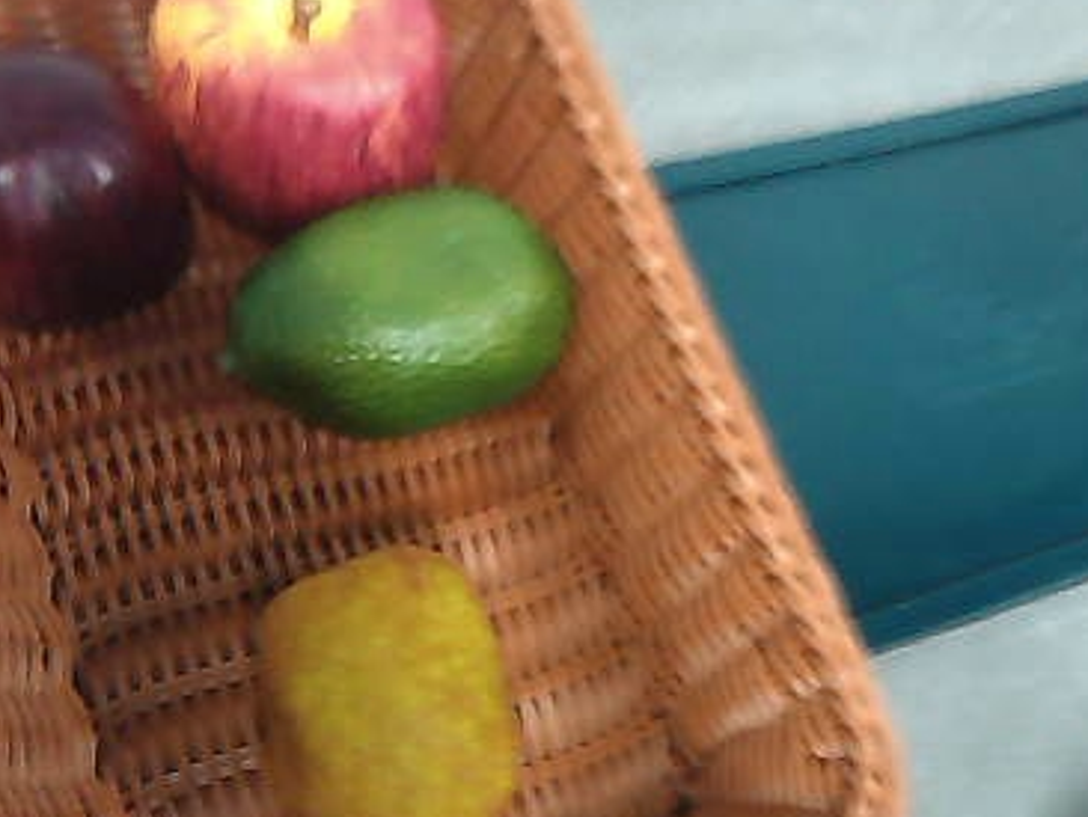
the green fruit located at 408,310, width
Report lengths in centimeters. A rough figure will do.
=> About 6 centimeters.
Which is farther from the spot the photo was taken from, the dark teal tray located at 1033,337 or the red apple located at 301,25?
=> The dark teal tray, I'd say.
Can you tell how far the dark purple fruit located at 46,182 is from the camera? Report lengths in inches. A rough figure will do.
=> That's 12 inches.
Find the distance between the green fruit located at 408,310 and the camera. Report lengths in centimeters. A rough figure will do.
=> Somewhere near 32 centimeters.
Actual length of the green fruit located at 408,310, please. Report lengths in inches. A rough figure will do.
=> Around 3 inches long.
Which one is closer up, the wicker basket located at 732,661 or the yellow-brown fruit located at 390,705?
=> I'd say the yellow-brown fruit.
